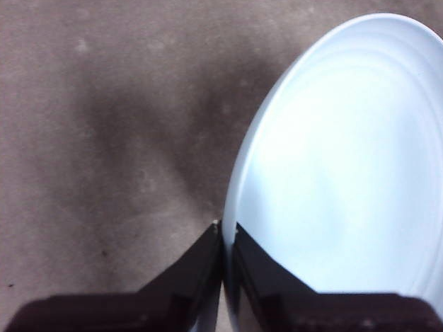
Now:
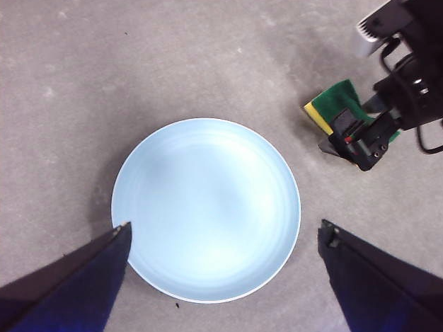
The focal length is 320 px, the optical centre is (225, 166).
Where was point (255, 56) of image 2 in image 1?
[330, 21]
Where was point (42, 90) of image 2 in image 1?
[74, 41]
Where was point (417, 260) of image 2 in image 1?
out of view
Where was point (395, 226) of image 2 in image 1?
out of view
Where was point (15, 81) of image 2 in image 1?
[40, 26]
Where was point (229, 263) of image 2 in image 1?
hidden
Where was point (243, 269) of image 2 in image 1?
hidden
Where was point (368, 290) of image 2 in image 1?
on the gripper
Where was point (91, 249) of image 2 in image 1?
on the gripper
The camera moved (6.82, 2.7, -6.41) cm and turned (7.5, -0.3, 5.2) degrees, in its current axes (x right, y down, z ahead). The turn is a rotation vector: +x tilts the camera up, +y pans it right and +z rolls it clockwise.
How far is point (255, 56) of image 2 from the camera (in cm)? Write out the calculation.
Same point in image 1: (330, 21)
Lens distortion: small
Corrected for the turn = (330, 21) rotated by (-7.5, 0.3, -5.2) degrees = (315, 60)
Parallax in x = 315 - 255 = 60 px
Pixels from centre = 315 - 225 = 90 px
Depth = (focal length * move right - pixels from centre * move ahead) / parallax = (320 * 6.82 - 90 * (-6.41)) / 60 = (2182.4 - (-576.9)) / 60 = 2759.3 / 60 = 46.0 cm
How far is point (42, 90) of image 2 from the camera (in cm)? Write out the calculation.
Same point in image 1: (74, 41)
Lens distortion: small
Corrected for the turn = (74, 41) rotated by (-7.5, 0.3, -5.2) degrees = (73, 101)
Parallax in x = 73 - 42 = 31 px
Pixels from centre = 73 - 225 = -152 px
Depth = (focal length * move right - pixels from centre * move ahead) / parallax = (320 * 6.82 - (-152) * (-6.41)) / 31 = (2182.4 - 974.32) / 31 = 1208.08 / 31 = 39.0 cm
